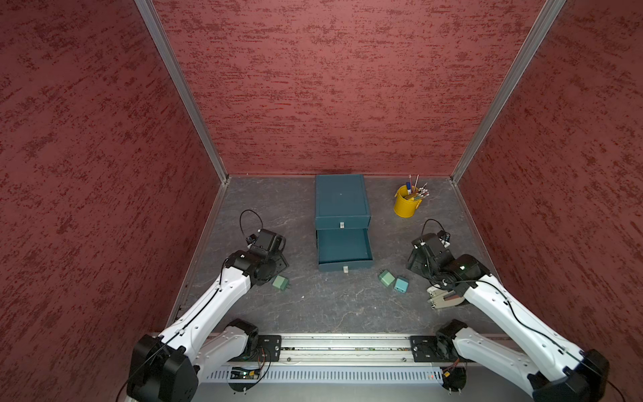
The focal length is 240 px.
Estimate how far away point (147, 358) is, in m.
0.39
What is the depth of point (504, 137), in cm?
92.9
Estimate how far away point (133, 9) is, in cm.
70.3
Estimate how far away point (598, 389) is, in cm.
40.0
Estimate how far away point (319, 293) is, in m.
0.87
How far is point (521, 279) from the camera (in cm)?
85.1
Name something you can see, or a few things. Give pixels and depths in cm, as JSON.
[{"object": "upper teal drawer", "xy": [328, 222], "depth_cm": 82.8}, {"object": "cyan blue plug", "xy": [401, 285], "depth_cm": 86.7}, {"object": "dark green plug", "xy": [280, 282], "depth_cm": 86.8}, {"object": "yellow pen cup", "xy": [405, 208], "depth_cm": 103.9}, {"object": "pens in cup", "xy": [418, 192], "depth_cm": 95.1}, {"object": "dark teal drawer cabinet", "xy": [345, 224], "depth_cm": 83.1}]
